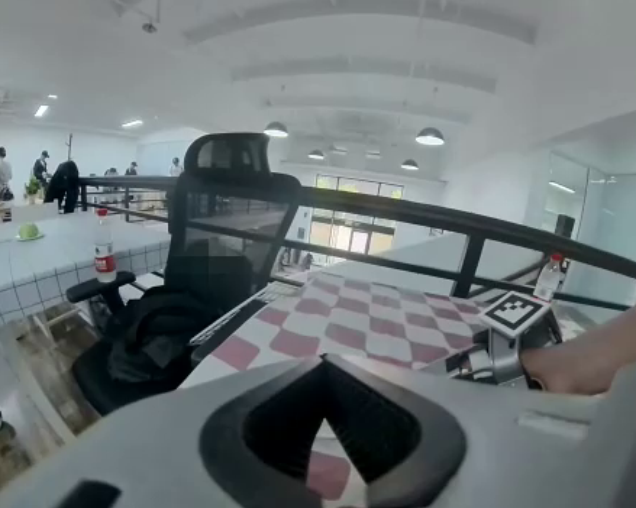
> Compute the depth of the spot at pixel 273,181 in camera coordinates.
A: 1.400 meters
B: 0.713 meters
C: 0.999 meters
B: 0.713 meters
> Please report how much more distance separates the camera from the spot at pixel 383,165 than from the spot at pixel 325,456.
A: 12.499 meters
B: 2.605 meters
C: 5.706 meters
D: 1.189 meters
C: 5.706 meters
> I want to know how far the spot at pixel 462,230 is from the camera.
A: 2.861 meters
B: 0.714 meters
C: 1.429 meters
B: 0.714 meters
